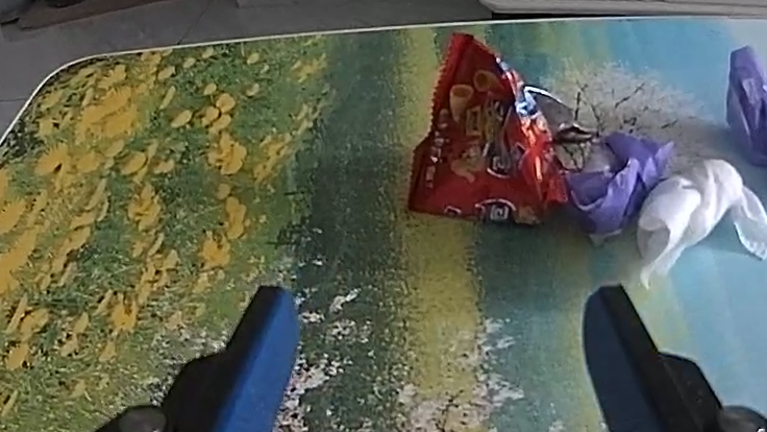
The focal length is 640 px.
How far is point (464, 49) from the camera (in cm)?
26.7
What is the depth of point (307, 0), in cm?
150.7
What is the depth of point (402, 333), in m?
0.24
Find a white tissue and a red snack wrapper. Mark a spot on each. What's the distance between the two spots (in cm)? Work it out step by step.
White tissue: at (708, 192), depth ≈ 25.6 cm
Red snack wrapper: at (488, 164), depth ≈ 27.5 cm
Offset across the image ≈ 9.4 cm
Depth offset = 27.5 − 25.6 = 1.9 cm
Straight-line distance = √(offset across the image² + depth offset²) = √(9.4² + 1.9²) = 9.6 cm
